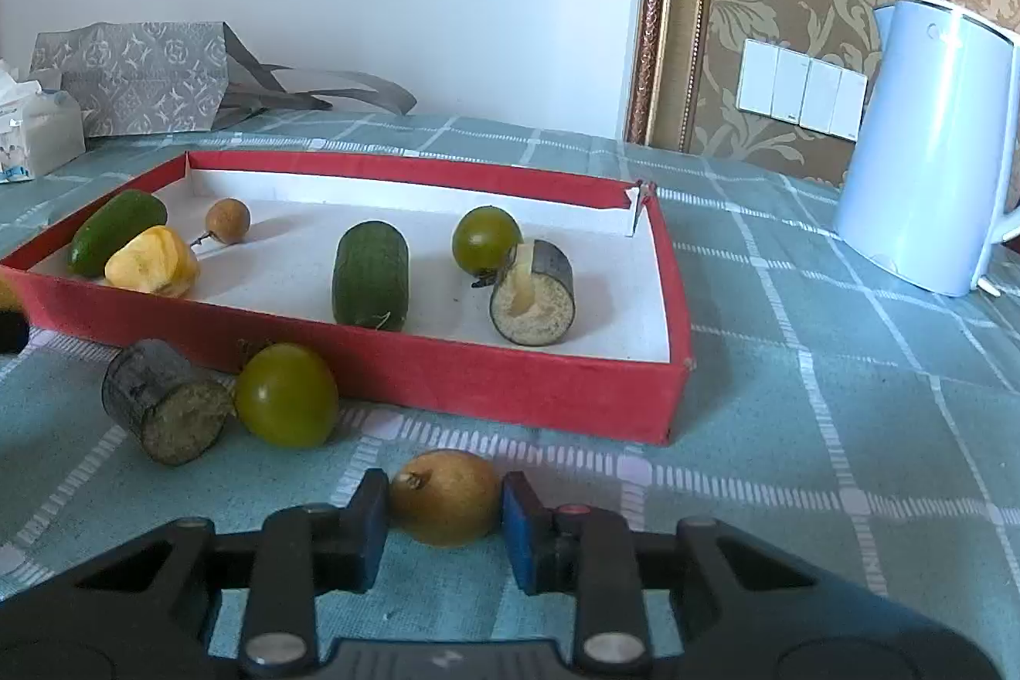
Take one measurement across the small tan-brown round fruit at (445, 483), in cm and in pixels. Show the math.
Real size ≈ 2.5 cm
Edge pixels: (445, 449), (445, 547)
Size in the image = 547 − 449 = 98 px
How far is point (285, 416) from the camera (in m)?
0.174
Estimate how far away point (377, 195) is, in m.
0.361
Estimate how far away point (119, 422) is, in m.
0.170
